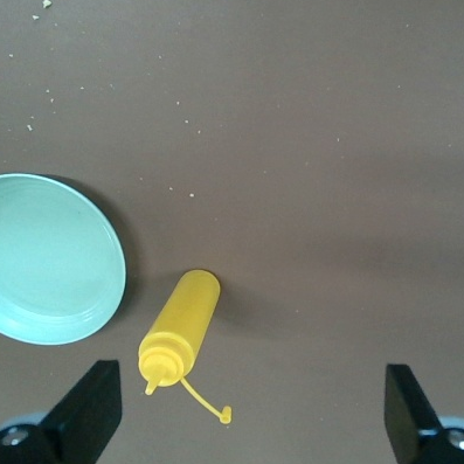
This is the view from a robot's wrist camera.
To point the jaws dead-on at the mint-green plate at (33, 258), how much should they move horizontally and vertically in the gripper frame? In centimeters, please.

Go 27.0 centimeters left and 3.5 centimeters down.

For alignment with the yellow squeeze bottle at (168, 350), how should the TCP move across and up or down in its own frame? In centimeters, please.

Shift 8.4 centimeters left and 7.9 centimeters down.

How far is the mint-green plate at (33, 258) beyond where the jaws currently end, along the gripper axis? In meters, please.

0.340 meters along the approach axis.

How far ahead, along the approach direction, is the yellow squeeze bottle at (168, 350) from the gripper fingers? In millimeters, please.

Something like 197 millimeters.

